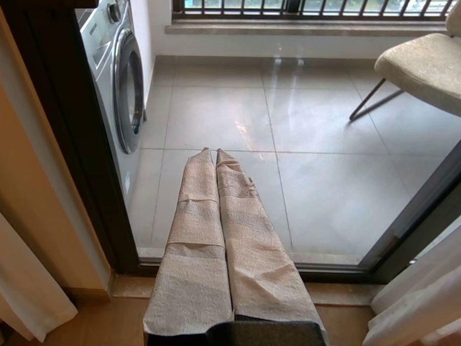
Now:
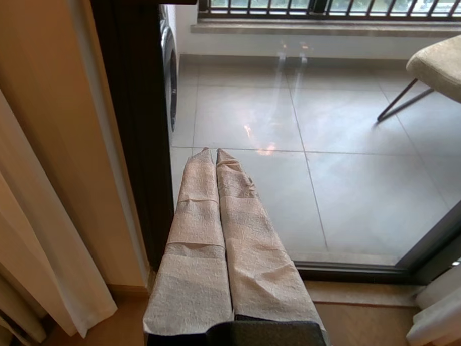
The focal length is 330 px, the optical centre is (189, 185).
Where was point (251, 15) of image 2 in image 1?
[225, 15]
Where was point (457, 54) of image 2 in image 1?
[423, 54]
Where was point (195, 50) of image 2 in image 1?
[171, 51]
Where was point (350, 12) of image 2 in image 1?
[323, 12]
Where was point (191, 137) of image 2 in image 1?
[163, 138]
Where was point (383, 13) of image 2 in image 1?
[356, 13]
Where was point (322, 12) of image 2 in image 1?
[296, 12]
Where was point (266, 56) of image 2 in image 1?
[241, 56]
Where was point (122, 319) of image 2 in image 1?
[81, 322]
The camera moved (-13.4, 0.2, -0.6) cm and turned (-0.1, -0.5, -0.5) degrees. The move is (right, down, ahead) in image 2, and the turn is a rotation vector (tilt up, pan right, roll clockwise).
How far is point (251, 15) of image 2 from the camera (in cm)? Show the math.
Match in image 1: (225, 15)
Lens distortion: small
With the camera's turn undone = (225, 15) rotated by (0.1, 0.5, 0.5) degrees = (229, 14)
Disparity in x = 229 - 251 = -22 px
Pixels from centre = 229 - 189 = 40 px
Depth = (focal length · move right - pixels from centre · move ahead) / disparity = (330 · (-13.4) - 40 · (-0.6)) / (-22) = (-4422 - (-24)) / (-22) = -4398 / (-22) = 199.9 cm
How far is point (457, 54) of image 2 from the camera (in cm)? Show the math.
Match in image 1: (423, 54)
Lens distortion: small
With the camera's turn undone = (423, 54) rotated by (0.1, 0.5, 0.5) degrees = (429, 55)
Disparity in x = 429 - 457 = -28 px
Pixels from centre = 429 - 189 = 240 px
Depth = (focal length · move right - pixels from centre · move ahead) / disparity = (330 · (-13.4) - 240 · (-0.6)) / (-28) = (-4422 - (-144)) / (-28) = -4278 / (-28) = 152.8 cm
